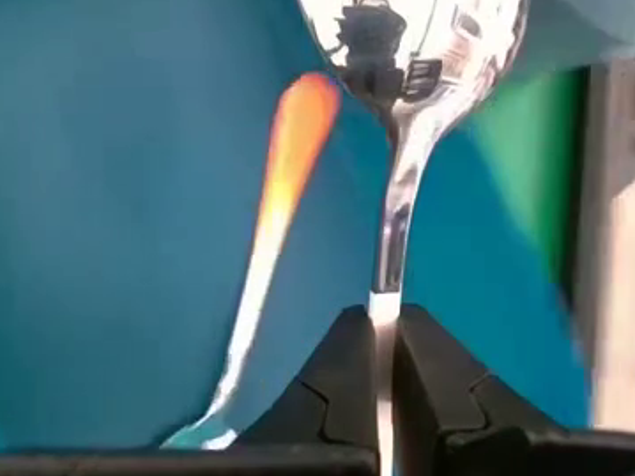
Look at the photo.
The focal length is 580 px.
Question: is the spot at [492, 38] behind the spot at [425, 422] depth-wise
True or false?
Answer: true

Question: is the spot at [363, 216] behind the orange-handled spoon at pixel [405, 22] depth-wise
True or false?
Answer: true

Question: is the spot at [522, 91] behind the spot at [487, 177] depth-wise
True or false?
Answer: true

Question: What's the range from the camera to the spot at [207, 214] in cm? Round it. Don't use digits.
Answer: twenty-four centimetres

